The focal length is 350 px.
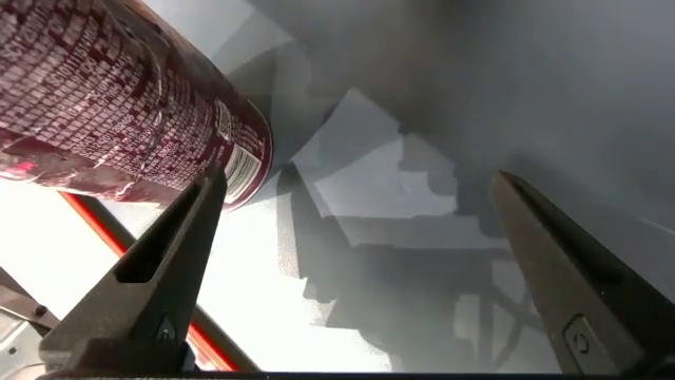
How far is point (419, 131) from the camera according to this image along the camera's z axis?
0.629ft

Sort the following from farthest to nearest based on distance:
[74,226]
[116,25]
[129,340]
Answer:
[74,226] → [116,25] → [129,340]

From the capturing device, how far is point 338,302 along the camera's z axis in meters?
0.176

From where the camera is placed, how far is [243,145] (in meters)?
0.158

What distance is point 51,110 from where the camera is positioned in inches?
3.03

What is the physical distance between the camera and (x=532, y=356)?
165 mm

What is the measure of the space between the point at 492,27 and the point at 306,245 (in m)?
0.166

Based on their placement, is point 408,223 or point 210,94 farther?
point 408,223

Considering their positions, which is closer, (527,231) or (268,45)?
(527,231)

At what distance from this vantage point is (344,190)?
0.616ft

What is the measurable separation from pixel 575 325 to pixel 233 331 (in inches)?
6.00

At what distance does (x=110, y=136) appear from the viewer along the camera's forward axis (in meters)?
0.093

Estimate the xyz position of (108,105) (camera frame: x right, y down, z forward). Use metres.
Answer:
(-0.058, -0.022, 0.087)

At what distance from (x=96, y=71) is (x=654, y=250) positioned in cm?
24.1

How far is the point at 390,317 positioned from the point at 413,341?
16 millimetres

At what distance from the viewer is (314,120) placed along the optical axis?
0.197 meters

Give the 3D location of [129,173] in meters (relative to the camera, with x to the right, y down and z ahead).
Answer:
(-0.066, -0.005, 0.109)

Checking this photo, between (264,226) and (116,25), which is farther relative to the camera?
(264,226)

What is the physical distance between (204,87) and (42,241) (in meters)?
0.166

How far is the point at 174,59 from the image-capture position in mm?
108

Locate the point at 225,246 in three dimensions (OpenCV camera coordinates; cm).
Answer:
(-6.0, 3.1, 18.7)

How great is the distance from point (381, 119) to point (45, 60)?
151mm

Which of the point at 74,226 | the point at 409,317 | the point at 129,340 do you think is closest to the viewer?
the point at 129,340
